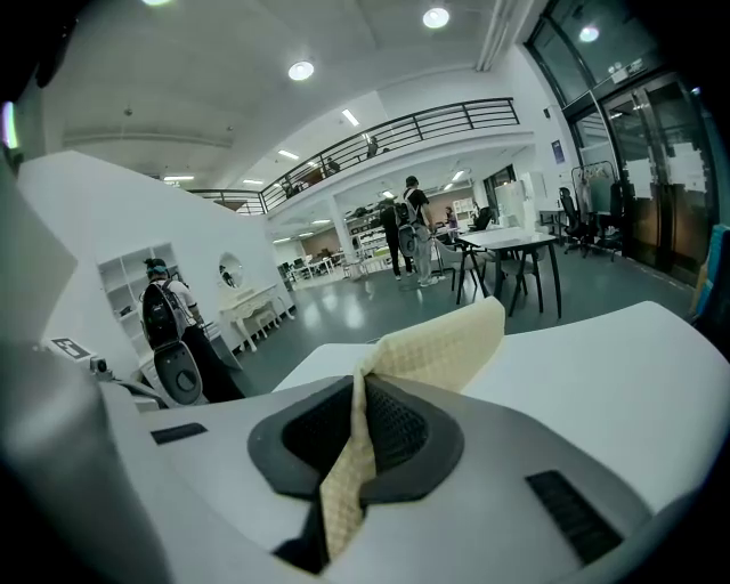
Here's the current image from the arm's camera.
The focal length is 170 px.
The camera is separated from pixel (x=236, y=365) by 192 cm.
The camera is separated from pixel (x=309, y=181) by 474 cm.
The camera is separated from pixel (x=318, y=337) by 229 cm.
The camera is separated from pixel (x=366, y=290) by 361 cm.
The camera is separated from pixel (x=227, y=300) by 234 cm.
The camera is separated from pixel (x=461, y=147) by 297 cm.
